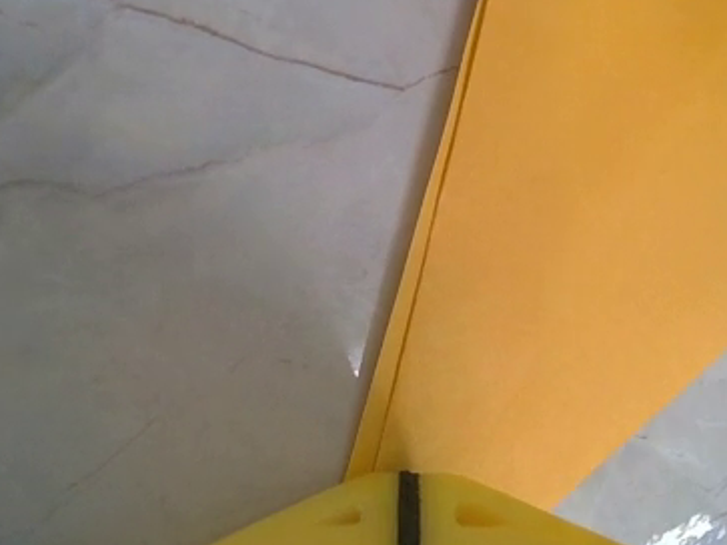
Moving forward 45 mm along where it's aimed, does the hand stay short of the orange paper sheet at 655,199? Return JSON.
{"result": false}
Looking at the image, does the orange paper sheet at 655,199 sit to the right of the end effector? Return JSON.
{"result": true}
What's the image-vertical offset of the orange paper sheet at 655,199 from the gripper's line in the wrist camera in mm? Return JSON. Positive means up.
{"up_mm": 28}
